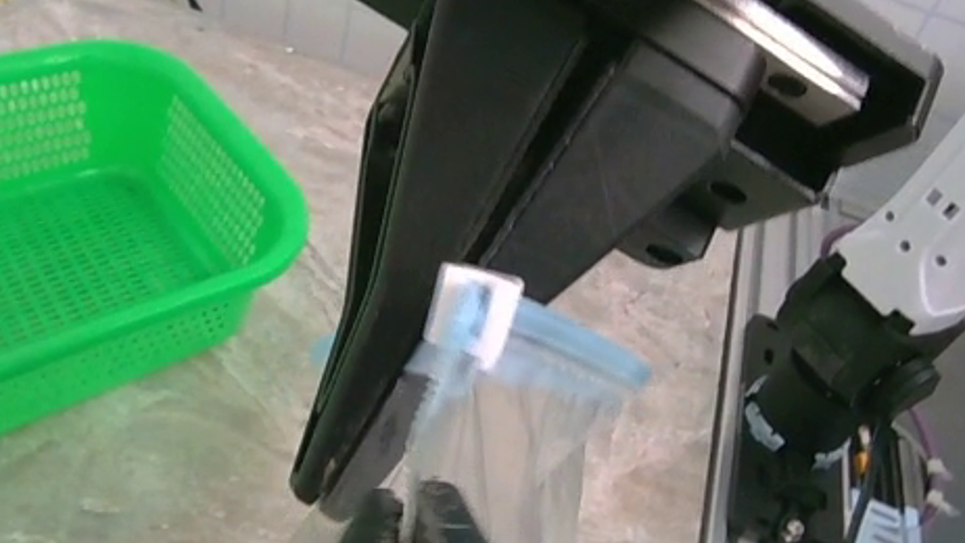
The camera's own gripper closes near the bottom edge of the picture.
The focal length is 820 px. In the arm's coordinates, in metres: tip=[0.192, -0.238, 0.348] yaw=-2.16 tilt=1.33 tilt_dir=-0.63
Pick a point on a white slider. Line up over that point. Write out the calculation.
White slider: at (473, 314)
Where the gripper would land: (412, 530)
Gap right in the picture ≈ 0.007 m
Gap up in the picture ≈ 0.026 m
Picture right, in the arm's axes = (cos(yaw), sin(yaw)) = (cos(-2.16), sin(-2.16)) = (-0.556, -0.831)
Picture up, in the arm's axes = (-sin(yaw), cos(yaw)) = (0.831, -0.556)
Move = gap right · picture right + gap up · picture up = 0.007 · (-0.556, -0.831) + 0.026 · (0.831, -0.556) = (0.018, -0.020) m
Target = tip + move = (0.192, -0.238) + (0.018, -0.020) = (0.210, -0.258) m
Distance to move = √(0.018² + (-0.020)²) = 0.027 m
Lined up already (within 0.02 m)? 0.027 ≥ 0.02, so no
